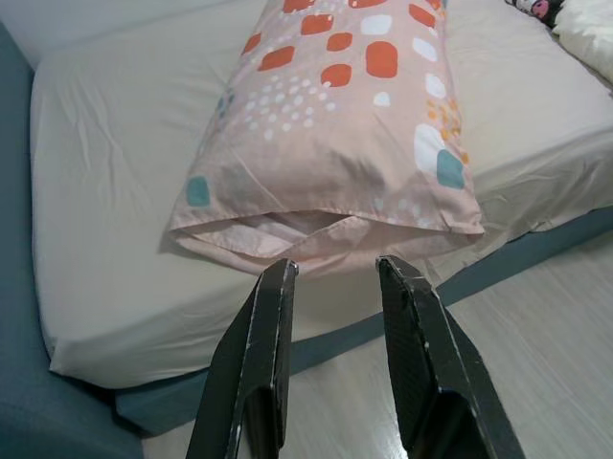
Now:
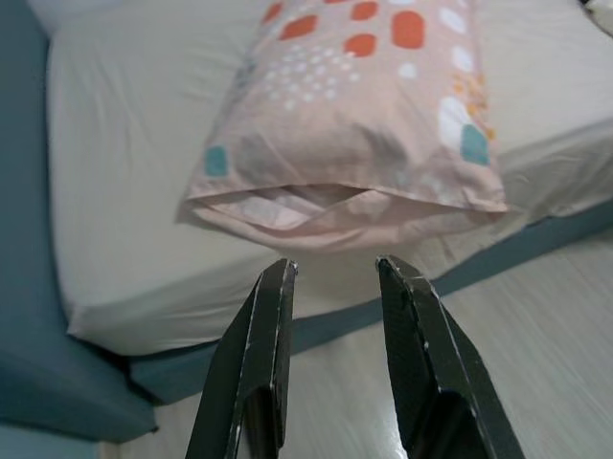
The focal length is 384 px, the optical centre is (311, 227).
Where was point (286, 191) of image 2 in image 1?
[269, 218]
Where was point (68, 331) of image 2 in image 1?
[50, 367]
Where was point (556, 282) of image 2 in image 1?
[540, 295]
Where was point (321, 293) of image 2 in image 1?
[307, 317]
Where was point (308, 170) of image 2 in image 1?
[290, 198]
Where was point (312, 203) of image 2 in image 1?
[295, 229]
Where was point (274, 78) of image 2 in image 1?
[253, 109]
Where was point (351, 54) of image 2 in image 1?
[328, 83]
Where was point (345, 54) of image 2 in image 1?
[322, 84]
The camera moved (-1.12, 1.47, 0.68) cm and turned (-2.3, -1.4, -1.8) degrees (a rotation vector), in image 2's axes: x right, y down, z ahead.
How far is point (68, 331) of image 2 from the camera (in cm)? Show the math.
Match in image 1: (50, 367)
Lens distortion: small
With the camera's turn undone = (50, 367) rotated by (2.3, 1.4, 1.8) degrees = (63, 340)
Disparity in y = 340 - 331 = 9 px, too small to triangulate
Estimated depth ~ 51.8 cm
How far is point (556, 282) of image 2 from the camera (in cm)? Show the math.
Match in image 1: (540, 295)
Lens distortion: small
With the camera's turn undone = (540, 295) rotated by (2.3, 1.4, 1.8) degrees = (549, 287)
Disparity in x = 549 - 556 = -7 px, too small to triangulate
Estimated depth ~ 98.1 cm
